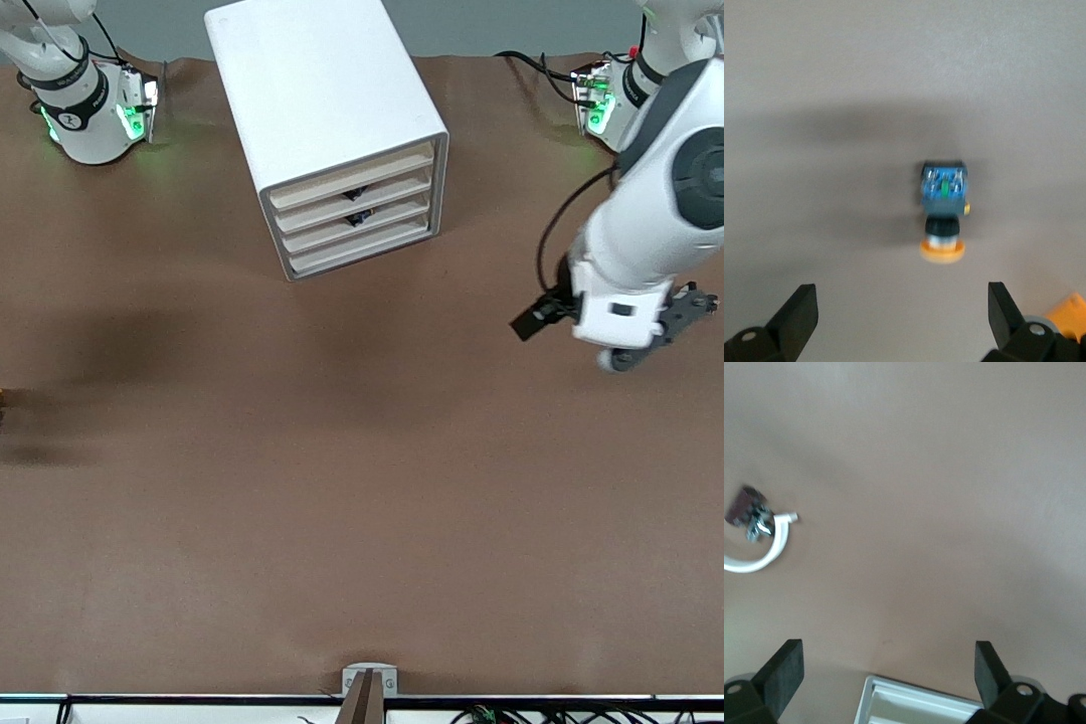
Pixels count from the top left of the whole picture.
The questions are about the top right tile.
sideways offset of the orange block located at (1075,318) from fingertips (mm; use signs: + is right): 153
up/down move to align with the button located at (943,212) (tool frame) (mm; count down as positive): -28
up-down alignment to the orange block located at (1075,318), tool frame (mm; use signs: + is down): 77
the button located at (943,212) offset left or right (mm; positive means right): 28
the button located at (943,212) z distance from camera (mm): 230
